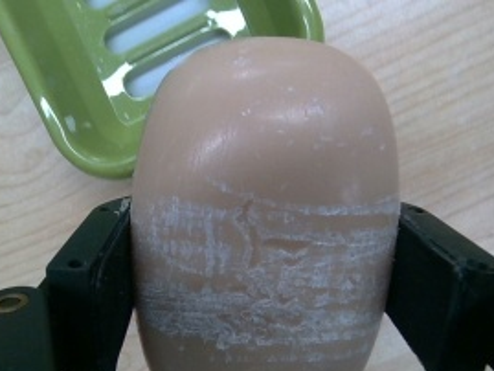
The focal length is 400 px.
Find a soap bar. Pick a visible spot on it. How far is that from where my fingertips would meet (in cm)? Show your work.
Where the fingertips would meet: at (249, 247), depth ≈ 11.4 cm
Soap bar: at (265, 208), depth ≈ 6.4 cm
Forward = object depth - fingertip depth = 6.4 - 11.4 = -5.0 cm
Right of the fingertips ≈ -0.2 cm
Down from the fingertips ≈ -0.9 cm
Distance = √(forward² + right² + down²) = √((-5.0)² + (-0.2)² + (-0.9)²) = 5.1 cm
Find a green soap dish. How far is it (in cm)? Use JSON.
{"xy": [96, 50], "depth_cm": 15.2}
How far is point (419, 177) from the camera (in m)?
0.159
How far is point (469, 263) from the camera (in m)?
0.065
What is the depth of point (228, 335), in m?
0.072
